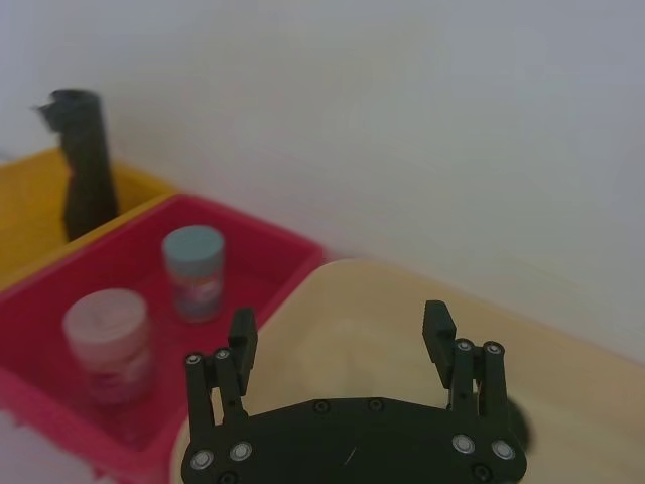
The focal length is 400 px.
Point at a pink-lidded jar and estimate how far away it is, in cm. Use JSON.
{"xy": [106, 325], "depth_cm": 25.6}
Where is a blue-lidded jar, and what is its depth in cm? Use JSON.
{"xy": [194, 249], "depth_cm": 32.9}
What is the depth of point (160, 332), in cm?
35.1
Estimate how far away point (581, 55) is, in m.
0.223
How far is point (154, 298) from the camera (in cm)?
37.8
